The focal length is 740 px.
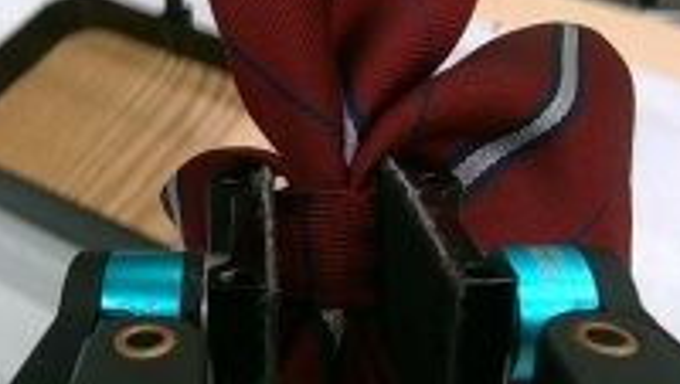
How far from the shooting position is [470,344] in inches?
3.07

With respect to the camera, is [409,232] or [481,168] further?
[481,168]

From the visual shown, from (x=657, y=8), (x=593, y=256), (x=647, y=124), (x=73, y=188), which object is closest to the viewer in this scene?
(x=593, y=256)

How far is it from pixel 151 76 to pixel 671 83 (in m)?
0.217

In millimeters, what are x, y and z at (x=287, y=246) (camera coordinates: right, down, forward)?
(-8, 8, 105)

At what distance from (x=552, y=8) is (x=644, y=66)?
51 millimetres

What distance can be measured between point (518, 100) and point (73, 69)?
233 mm

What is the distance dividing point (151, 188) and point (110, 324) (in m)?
0.203

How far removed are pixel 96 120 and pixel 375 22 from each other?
196 millimetres

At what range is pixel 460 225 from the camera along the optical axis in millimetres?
88

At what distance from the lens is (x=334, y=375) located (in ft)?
0.365

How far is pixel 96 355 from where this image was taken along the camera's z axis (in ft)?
0.210

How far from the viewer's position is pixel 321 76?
4.39 inches

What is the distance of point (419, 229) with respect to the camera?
0.289 feet

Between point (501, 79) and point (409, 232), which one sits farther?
point (501, 79)

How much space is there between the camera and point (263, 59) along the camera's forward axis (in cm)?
11.0

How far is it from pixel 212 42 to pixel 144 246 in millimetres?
103

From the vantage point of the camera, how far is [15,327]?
0.235m

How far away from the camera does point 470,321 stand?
0.077 metres

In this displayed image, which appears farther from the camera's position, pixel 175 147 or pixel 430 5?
pixel 175 147

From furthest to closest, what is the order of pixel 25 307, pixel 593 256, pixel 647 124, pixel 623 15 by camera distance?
pixel 623 15 → pixel 647 124 → pixel 25 307 → pixel 593 256

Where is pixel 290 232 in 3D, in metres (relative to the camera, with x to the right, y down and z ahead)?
(-0.007, 0.006, 0.105)

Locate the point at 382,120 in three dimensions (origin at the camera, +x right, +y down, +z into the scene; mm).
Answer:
(6, -11, 118)
